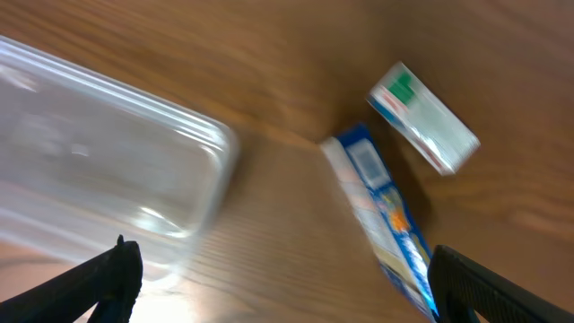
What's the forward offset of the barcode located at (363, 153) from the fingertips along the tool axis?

13.7 cm

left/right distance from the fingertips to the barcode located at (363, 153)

right: 6.1 cm

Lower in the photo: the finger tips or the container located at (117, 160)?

the finger tips

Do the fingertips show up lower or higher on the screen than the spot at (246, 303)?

higher

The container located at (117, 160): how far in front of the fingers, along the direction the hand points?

20.3 cm

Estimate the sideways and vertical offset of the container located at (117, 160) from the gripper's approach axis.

left: 17.7 cm, then down: 5.5 cm

